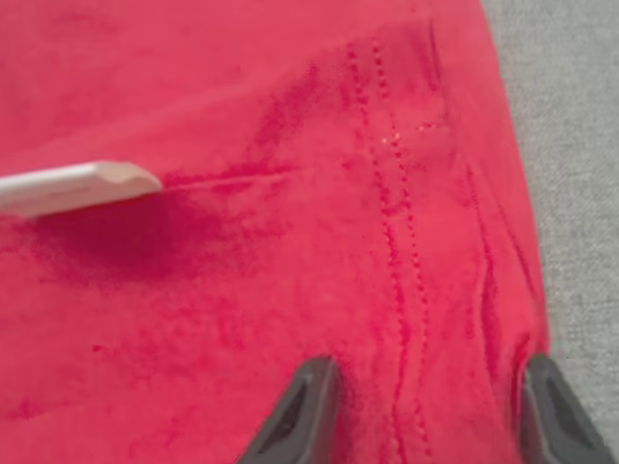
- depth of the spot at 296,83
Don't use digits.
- thirteen centimetres
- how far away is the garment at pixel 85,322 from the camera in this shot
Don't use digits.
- twelve centimetres
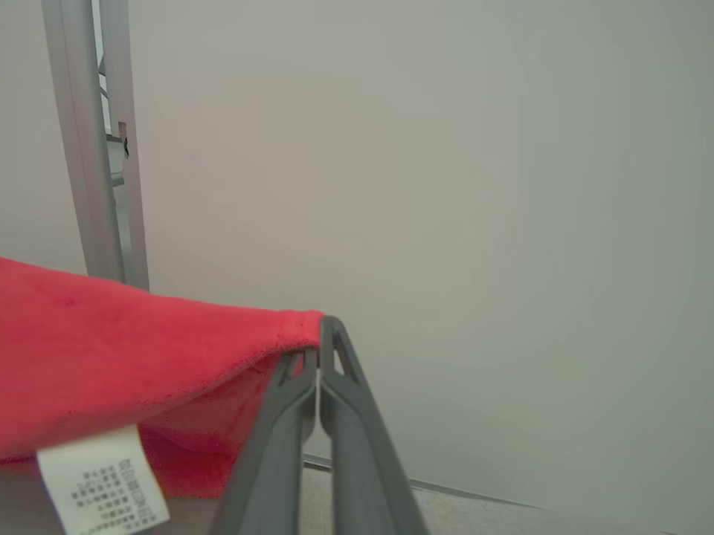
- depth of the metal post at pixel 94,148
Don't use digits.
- thirty-five centimetres
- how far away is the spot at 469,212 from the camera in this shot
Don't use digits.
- thirty-six centimetres
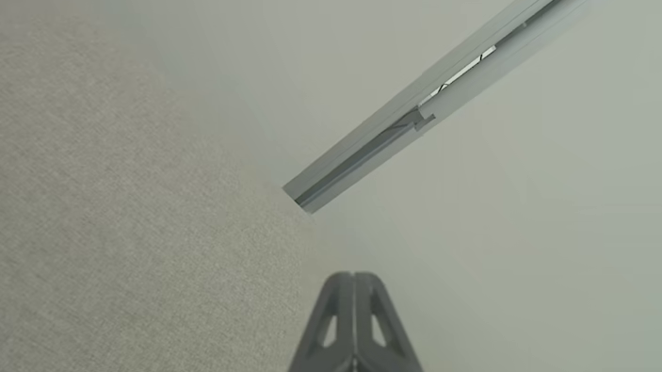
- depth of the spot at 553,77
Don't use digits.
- sixty-seven centimetres
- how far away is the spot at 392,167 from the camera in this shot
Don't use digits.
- seventy-five centimetres
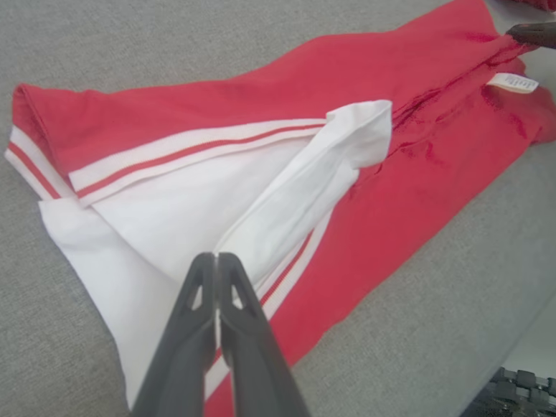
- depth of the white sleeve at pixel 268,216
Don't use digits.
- sixteen centimetres
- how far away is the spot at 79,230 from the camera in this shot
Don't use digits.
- fifteen centimetres
